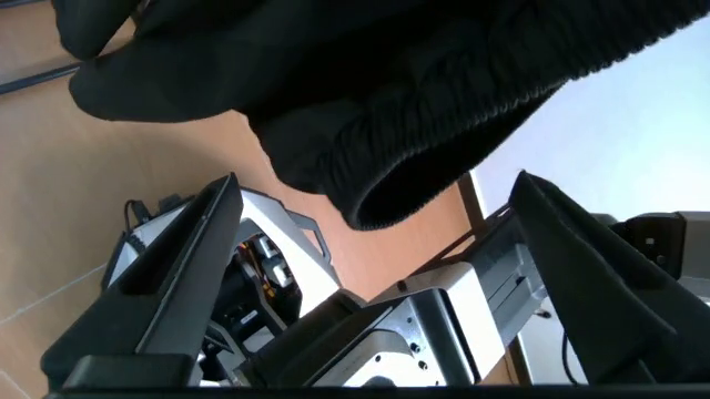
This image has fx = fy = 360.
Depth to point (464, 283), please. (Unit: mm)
409
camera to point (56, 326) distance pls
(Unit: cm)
91.8
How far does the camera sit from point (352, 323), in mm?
399
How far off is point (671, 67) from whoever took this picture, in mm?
1114
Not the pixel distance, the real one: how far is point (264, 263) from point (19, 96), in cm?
72.2
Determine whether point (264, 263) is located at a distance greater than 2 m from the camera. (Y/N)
N.
